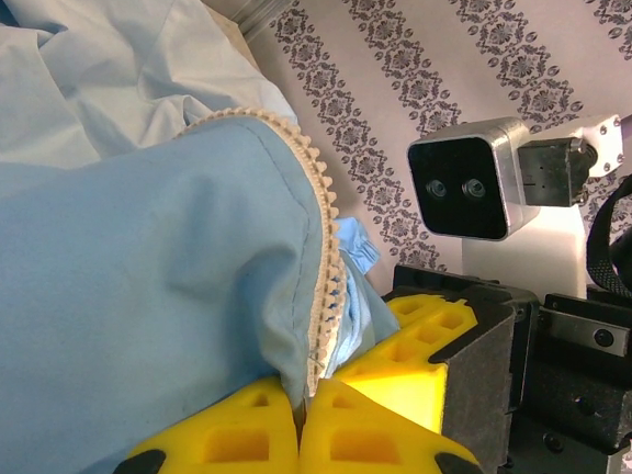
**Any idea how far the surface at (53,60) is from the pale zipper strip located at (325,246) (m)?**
0.262

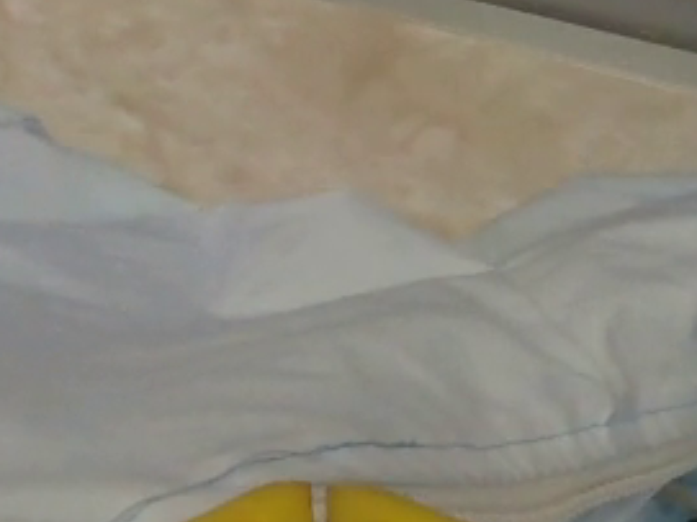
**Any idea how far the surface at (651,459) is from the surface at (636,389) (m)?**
0.015

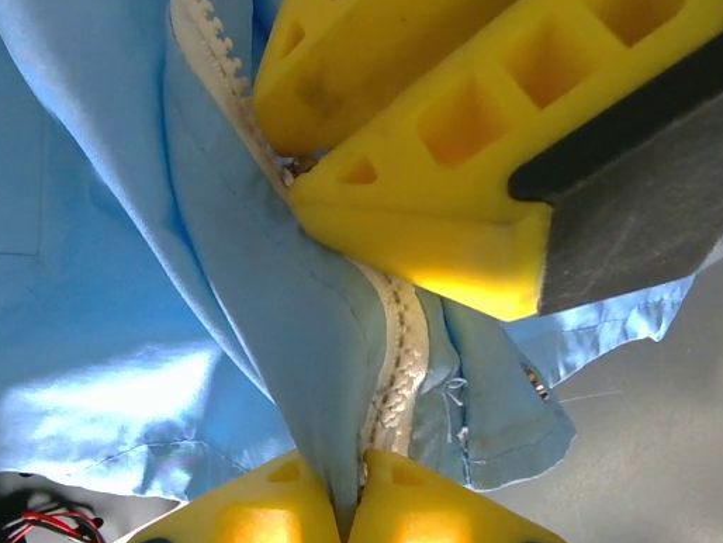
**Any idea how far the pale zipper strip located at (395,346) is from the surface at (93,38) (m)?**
0.081

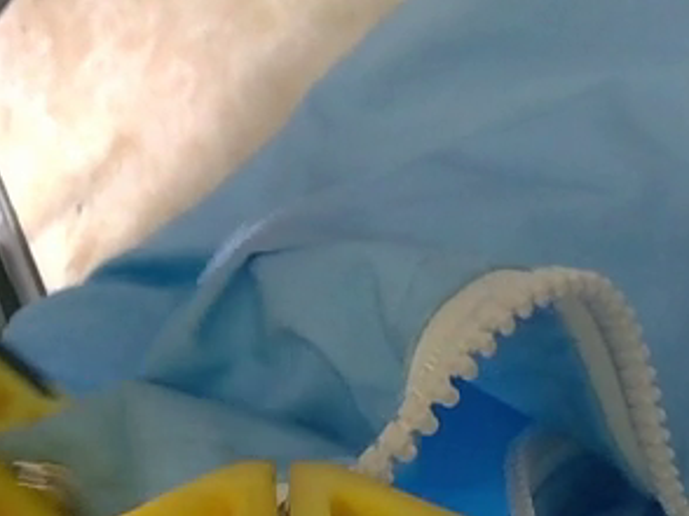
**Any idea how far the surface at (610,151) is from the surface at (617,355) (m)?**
0.075

